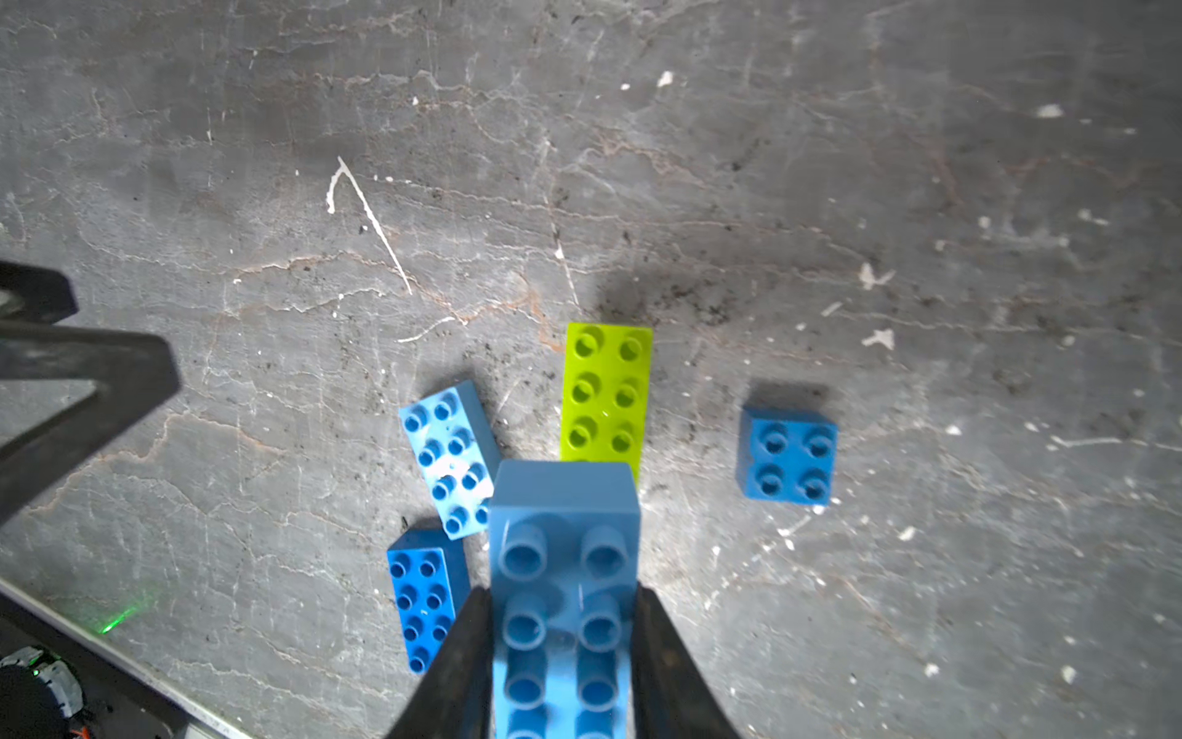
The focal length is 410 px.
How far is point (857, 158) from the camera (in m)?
0.163
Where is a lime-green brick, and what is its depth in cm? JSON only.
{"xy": [607, 390], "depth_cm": 15.5}
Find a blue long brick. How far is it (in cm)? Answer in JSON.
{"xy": [562, 505], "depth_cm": 8.5}
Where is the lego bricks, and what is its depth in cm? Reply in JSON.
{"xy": [448, 460], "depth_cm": 19.2}
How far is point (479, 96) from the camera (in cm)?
18.4
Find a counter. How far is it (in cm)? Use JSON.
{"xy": [896, 191], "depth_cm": 16.2}
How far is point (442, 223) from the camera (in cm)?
19.6
